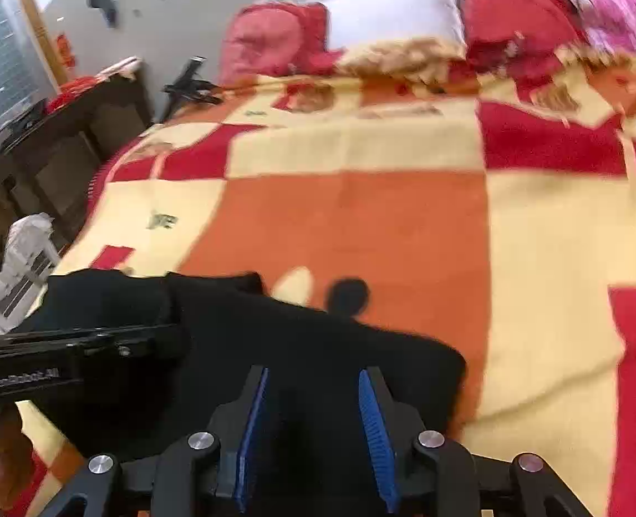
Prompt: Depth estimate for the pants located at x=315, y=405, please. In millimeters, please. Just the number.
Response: 139

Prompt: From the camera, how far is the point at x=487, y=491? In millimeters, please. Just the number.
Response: 57

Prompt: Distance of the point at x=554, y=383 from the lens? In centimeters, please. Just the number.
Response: 12.9

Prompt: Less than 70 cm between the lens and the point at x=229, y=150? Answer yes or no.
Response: yes

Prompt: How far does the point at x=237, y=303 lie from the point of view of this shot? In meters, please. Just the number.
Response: 0.182

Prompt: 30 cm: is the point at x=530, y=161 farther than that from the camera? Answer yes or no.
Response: no

